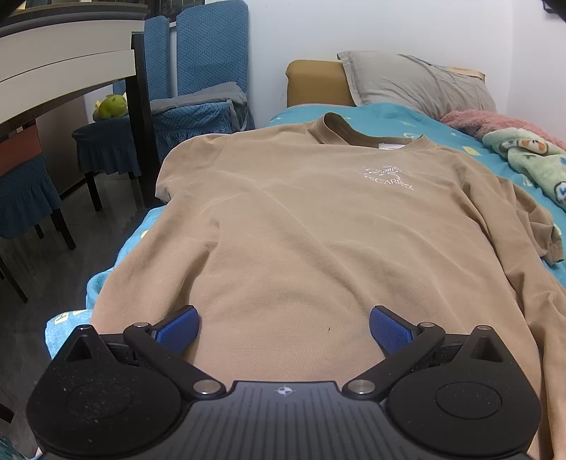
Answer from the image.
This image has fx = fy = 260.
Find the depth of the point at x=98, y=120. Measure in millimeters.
about 871 mm
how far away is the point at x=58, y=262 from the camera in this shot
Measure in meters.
about 0.811 m
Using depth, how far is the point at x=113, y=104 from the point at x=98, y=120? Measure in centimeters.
about 12.0 cm
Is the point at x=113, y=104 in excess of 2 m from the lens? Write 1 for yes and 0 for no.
0
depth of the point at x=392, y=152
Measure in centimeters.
about 37.3 cm
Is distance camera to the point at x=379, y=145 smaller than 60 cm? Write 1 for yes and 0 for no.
1
